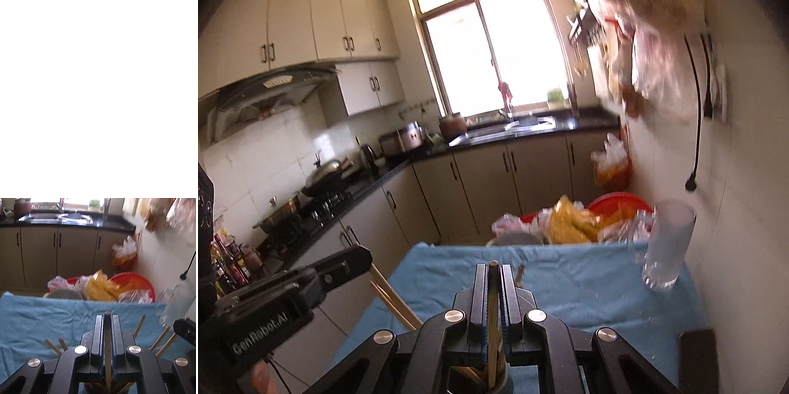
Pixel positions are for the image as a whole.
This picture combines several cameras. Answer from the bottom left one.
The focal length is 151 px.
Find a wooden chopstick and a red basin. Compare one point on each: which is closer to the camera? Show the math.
Wooden chopstick: at (108, 353), depth ≈ 11.7 cm
Red basin: at (133, 284), depth ≈ 97.5 cm
Compare the depths: 11.7 < 97.5
Answer: wooden chopstick
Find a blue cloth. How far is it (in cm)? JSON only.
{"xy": [30, 328], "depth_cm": 39.3}
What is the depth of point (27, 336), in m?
0.366
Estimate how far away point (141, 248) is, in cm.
120.6
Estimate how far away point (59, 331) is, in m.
0.411
